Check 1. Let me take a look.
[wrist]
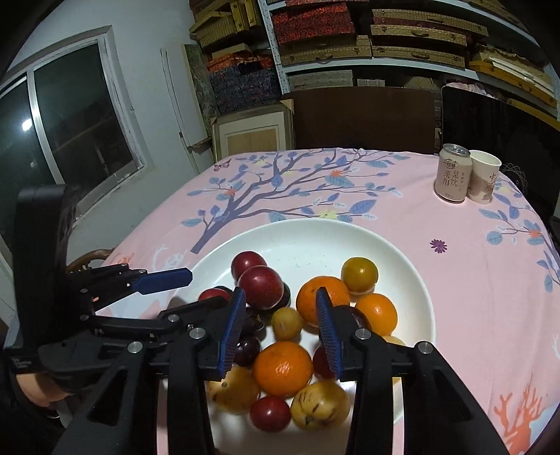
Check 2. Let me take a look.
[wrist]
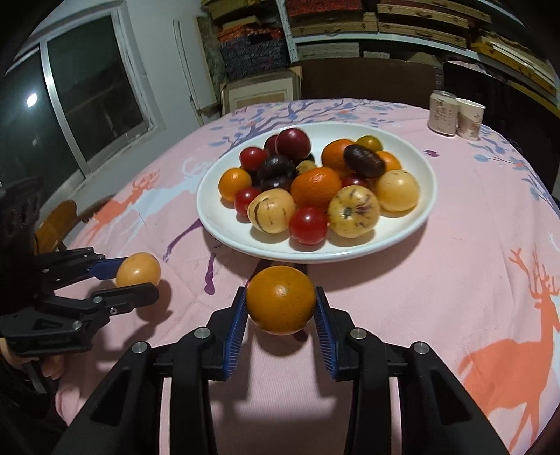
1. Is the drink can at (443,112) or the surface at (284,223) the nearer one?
The surface at (284,223)
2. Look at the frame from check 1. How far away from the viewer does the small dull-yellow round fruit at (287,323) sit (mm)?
169 millimeters
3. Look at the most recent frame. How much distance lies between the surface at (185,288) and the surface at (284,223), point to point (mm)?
106 millimeters
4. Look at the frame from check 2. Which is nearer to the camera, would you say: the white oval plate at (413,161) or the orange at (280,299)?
The orange
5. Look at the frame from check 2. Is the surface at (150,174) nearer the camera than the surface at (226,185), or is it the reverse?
The surface at (226,185)
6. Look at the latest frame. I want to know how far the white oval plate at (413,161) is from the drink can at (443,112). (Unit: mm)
243 millimeters
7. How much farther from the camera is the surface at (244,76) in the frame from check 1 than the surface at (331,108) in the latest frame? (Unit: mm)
710 millimeters
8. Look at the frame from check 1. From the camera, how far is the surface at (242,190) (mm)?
442 millimeters
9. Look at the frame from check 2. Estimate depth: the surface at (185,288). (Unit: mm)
178 millimeters
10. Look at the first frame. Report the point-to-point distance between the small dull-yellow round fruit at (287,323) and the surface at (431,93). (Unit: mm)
1249 millimeters
